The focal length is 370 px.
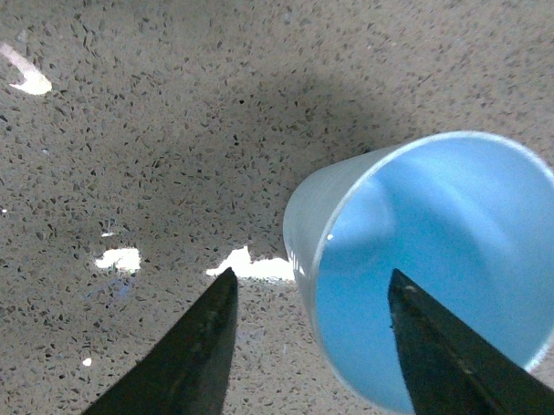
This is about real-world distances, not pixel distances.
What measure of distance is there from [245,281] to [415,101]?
12.0 cm

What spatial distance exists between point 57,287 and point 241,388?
9.5 centimetres

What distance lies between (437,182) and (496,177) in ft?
0.10

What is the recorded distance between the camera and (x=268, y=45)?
0.16m

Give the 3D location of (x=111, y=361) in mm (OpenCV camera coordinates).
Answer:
(-74, 69, 159)

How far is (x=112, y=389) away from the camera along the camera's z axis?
6.0cm

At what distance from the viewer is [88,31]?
144 millimetres

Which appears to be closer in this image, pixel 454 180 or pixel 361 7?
pixel 454 180

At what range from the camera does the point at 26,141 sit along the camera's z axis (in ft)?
0.47

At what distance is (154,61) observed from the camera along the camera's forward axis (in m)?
0.15

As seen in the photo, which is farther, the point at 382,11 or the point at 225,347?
the point at 382,11

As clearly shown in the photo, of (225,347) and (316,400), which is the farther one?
(316,400)

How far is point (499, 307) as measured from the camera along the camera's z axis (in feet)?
0.37

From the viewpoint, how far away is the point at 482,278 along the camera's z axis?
0.12 m

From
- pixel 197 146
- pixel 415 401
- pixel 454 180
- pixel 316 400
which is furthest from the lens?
pixel 316 400

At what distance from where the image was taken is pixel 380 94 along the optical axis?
17.5 cm

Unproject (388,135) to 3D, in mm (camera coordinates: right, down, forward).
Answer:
(54, -35, 178)

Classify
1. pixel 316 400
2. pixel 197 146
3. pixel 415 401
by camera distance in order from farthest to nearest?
pixel 316 400 > pixel 197 146 > pixel 415 401

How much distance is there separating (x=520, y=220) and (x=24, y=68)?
183mm

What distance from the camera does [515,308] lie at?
11.0cm

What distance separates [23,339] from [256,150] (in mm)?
127

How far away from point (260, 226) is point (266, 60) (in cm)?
7.4

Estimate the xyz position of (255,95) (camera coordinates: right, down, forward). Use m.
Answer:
(-0.010, -0.049, 0.162)
